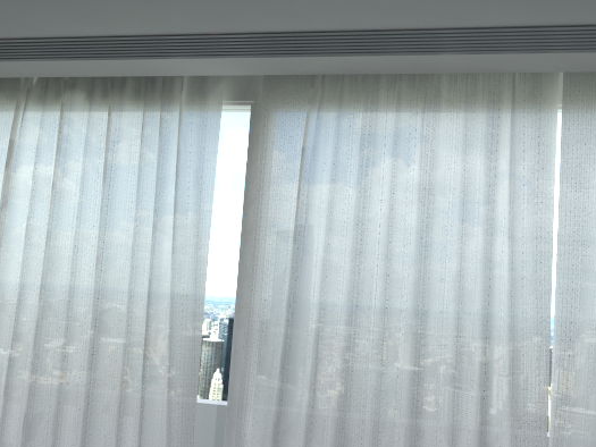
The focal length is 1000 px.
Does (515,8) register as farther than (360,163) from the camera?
No

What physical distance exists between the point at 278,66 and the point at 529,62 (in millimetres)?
895

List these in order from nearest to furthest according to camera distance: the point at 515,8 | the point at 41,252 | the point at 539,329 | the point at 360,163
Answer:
the point at 515,8 < the point at 539,329 < the point at 360,163 < the point at 41,252

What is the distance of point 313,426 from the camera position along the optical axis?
363 cm

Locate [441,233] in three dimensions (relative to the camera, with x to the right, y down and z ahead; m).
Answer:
(0.52, 0.03, 3.64)

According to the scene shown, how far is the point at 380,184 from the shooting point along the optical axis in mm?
3721

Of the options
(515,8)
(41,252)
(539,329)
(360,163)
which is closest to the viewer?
(515,8)

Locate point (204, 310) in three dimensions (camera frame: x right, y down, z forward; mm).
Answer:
(-371, 345, 3980)

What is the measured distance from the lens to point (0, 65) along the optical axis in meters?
3.94

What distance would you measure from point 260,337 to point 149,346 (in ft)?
1.50

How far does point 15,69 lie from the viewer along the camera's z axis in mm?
3991

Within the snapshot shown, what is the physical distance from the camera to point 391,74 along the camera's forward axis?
12.4 ft

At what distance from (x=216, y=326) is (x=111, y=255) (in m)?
0.50

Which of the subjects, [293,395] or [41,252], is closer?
[293,395]

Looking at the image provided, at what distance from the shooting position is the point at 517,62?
3.44 metres

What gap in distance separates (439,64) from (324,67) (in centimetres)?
42

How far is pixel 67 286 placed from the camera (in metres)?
4.07

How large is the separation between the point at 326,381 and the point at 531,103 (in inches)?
49.0

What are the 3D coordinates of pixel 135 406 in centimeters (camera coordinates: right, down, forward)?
(-64, 72, 392)

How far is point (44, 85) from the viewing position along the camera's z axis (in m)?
4.24

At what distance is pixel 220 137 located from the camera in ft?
13.3

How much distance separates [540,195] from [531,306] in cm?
39

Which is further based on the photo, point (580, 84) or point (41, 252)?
point (41, 252)
